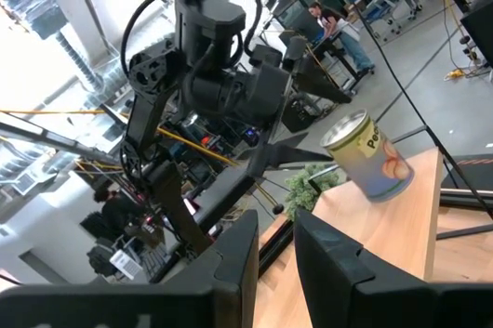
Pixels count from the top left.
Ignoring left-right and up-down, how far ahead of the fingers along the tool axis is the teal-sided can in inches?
8.7in
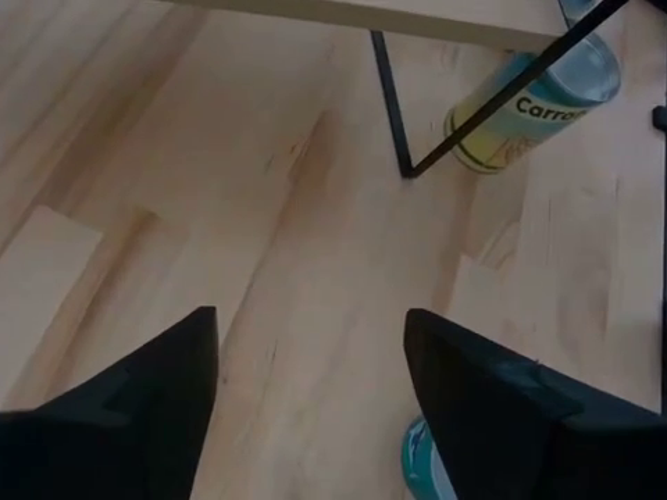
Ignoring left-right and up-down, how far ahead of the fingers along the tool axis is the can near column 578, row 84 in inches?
8.3in
